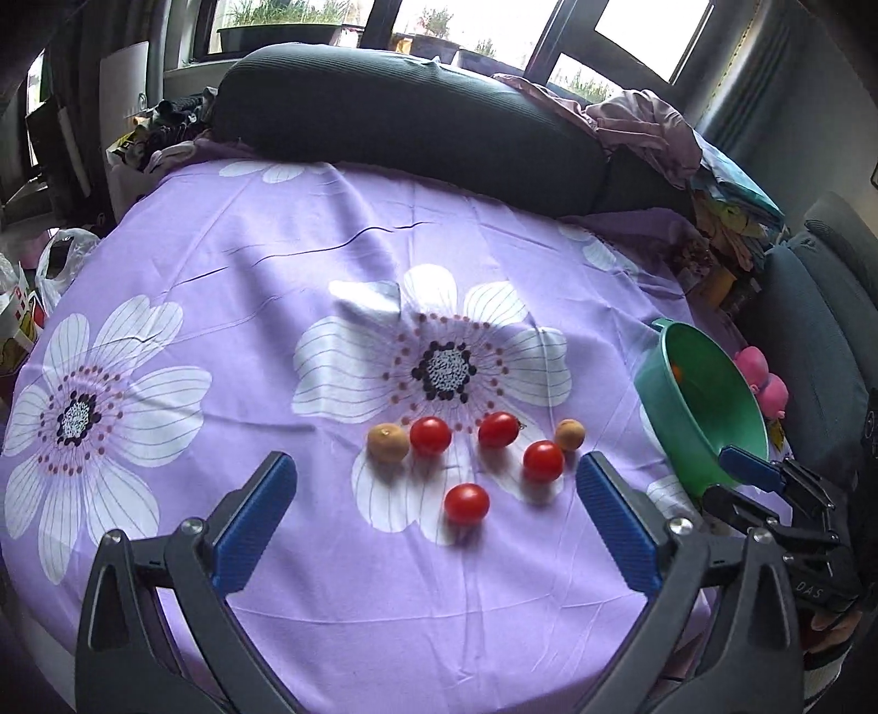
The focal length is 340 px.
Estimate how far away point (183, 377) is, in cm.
19.3
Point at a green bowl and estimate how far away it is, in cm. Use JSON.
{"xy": [708, 412], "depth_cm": 33.4}
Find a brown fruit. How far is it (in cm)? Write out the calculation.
Location: (388, 440)
Endpoints: (366, 442), (409, 442)
Apparent span = 409 - 366 = 43 px
Actual span ≈ 2.7 cm
Depth = focal length * actual span / apparent span = 340 * 2.7 / 43 = 21.3 cm
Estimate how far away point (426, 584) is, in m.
0.161
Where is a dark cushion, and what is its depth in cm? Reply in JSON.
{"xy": [297, 102], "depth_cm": 39.7}
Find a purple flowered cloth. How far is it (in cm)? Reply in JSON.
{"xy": [263, 306], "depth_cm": 24.5}
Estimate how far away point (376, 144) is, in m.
0.463
